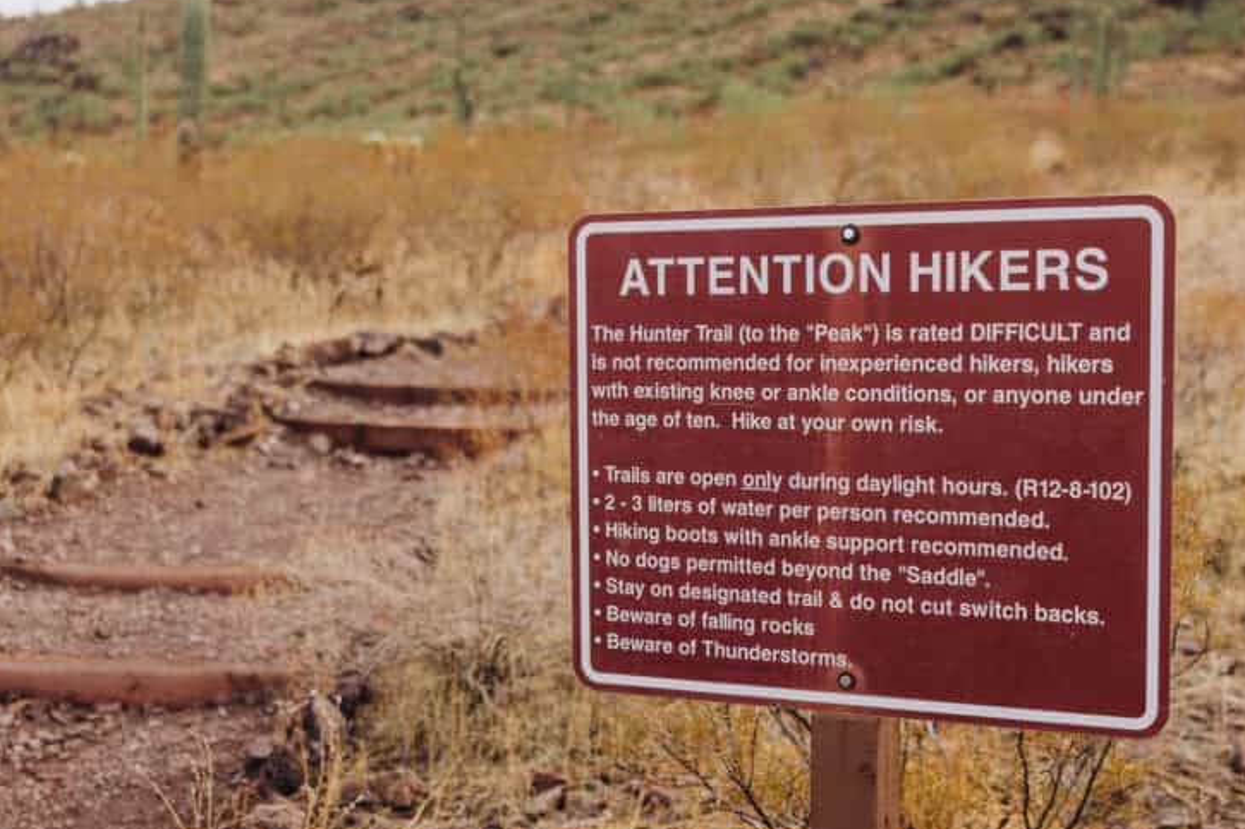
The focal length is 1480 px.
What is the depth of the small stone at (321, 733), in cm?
382.4
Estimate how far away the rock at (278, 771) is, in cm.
369.5
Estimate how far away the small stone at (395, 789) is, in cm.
369.9
